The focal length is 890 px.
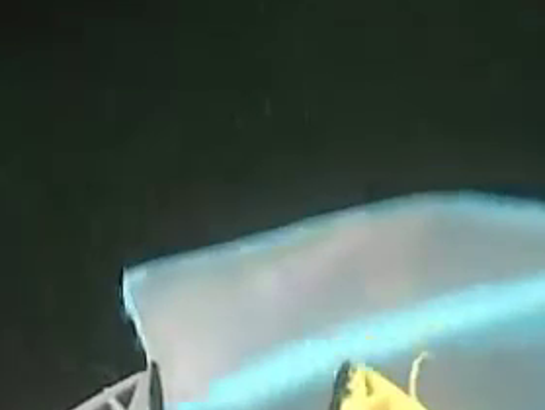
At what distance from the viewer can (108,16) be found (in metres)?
0.397

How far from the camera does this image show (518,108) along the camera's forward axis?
1.207 ft

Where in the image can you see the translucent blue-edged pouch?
(487,268)

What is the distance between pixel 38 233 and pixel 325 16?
0.502ft

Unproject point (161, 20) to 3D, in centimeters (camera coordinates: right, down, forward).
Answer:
(-4.9, -8.1, 39.5)

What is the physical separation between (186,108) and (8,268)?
0.324ft

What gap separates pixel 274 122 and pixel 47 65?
0.339 ft

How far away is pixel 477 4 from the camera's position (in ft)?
1.272

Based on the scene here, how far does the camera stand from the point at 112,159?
370 millimetres

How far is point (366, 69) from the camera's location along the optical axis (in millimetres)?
379

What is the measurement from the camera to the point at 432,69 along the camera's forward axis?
37.7 centimetres

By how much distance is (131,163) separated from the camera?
1.210 ft

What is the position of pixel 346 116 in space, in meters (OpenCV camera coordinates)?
(0.031, -0.037, 0.371)

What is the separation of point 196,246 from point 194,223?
0.010m

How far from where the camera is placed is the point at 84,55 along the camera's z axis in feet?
1.281
